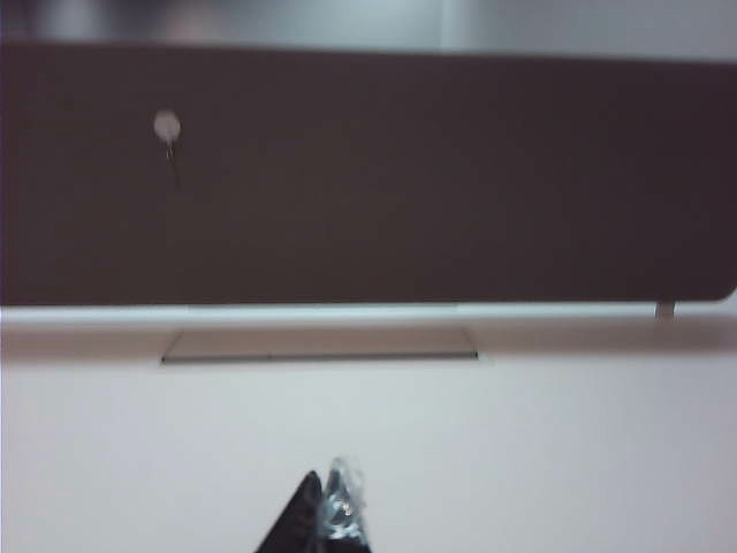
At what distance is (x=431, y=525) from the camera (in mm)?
367

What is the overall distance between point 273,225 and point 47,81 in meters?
0.30

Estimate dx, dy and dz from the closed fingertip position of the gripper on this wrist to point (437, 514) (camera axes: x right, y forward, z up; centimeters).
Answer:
(5.3, 28.3, -13.5)

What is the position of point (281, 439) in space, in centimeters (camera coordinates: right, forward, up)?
(-8.2, 46.0, -14.4)

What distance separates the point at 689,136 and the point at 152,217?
27.43 inches

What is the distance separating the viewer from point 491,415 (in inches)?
19.87

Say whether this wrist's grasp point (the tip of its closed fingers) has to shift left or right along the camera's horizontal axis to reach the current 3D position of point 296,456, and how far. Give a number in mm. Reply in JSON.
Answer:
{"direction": "left", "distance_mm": 57}

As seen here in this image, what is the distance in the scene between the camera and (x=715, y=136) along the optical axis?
684mm

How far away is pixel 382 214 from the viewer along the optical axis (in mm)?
685

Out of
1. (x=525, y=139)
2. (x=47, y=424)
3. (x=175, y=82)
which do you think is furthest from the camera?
(x=525, y=139)

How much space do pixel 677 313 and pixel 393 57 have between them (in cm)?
55.4

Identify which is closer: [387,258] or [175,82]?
[175,82]

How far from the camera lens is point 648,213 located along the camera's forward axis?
710 millimetres

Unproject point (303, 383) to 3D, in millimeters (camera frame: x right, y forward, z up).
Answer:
(-76, 558, -115)

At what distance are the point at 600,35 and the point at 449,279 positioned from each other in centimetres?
74.4

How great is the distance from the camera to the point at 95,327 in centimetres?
69.0

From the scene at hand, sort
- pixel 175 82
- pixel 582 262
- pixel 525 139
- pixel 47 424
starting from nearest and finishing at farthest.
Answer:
pixel 47 424 < pixel 175 82 < pixel 525 139 < pixel 582 262

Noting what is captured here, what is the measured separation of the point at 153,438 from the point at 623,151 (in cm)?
63.7

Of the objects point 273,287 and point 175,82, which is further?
point 273,287

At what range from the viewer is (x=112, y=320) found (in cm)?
71.3

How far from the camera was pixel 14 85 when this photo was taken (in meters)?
0.61

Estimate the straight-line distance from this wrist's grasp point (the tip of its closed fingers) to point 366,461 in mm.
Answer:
358

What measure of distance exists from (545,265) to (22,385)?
0.64 meters

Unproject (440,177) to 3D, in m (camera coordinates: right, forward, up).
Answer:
(0.084, 0.675, 0.125)

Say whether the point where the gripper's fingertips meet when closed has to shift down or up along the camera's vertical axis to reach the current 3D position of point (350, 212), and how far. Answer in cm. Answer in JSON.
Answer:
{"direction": "up", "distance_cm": 11.8}

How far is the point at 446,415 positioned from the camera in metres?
0.50

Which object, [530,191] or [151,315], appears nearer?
[530,191]
